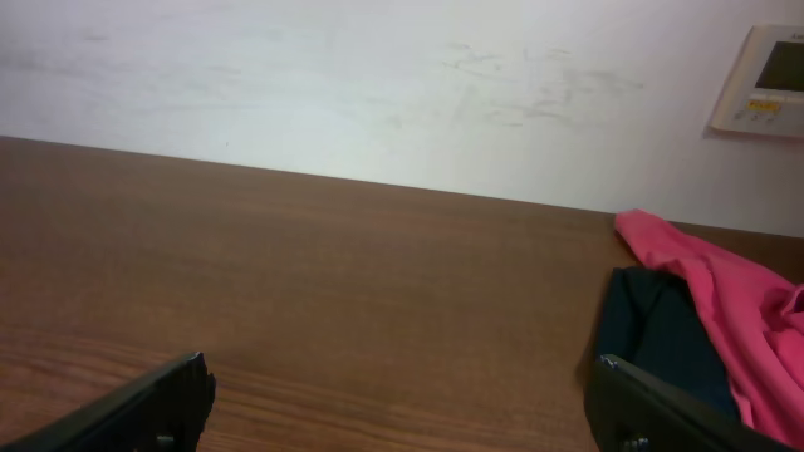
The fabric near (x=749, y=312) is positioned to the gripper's right.
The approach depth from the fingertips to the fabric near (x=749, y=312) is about 21 centimeters.
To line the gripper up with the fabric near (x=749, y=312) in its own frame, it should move 29 centimeters to the right and 13 centimeters down.
